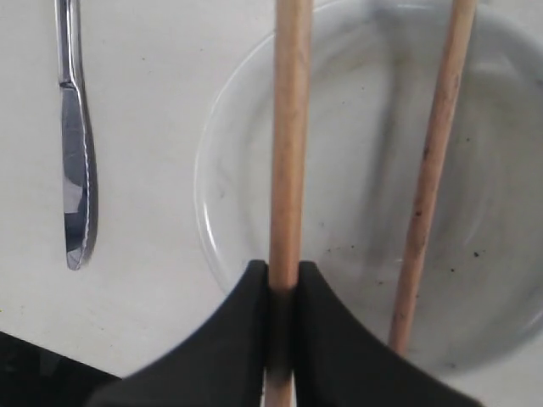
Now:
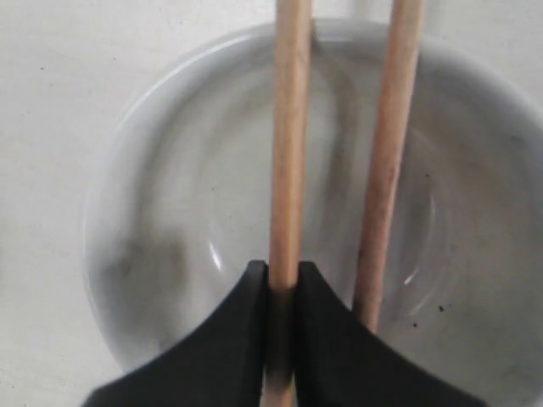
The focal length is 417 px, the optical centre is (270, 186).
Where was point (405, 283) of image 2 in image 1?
[446, 234]
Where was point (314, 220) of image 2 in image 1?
[368, 181]
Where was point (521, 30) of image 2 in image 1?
out of view
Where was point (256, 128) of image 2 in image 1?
[321, 101]
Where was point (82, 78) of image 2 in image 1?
[177, 64]
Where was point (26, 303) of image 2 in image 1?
[120, 255]
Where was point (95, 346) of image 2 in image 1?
[175, 293]
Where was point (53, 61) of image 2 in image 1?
[155, 50]
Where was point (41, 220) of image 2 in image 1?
[137, 183]
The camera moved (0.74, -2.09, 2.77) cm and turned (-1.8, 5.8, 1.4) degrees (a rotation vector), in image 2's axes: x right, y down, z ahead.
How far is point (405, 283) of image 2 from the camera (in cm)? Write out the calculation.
Match in image 1: (446, 234)
Lens distortion: small
With the camera's turn undone = (446, 234) rotated by (1.8, -5.8, -1.4) degrees = (399, 216)
Parallax in y = 216 − 283 = -67 px
Pixels from centre = 216 − 186 = 30 px
Depth = (focal length × move down − pixels from centre × move ahead) ÷ parallax = (417 × (-2.09) − 30 × 2.77) ÷ (-67) = (-871.53 − 83.1) ÷ (-67) = -954.63 ÷ (-67) = 14.2 cm
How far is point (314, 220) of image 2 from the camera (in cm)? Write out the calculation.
Match in image 1: (368, 181)
Lens distortion: small
With the camera's turn undone = (368, 181) rotated by (1.8, -5.8, -1.4) degrees = (324, 166)
Parallax in y = 166 − 220 = -54 px
Pixels from centre = 166 − 186 = -20 px
Depth = (focal length × move down − pixels from centre × move ahead) ÷ parallax = (417 × (-2.09) − (-20) × 2.77) ÷ (-54) = (-871.53 − (-55.4)) ÷ (-54) = -816.13 ÷ (-54) = 15.1 cm
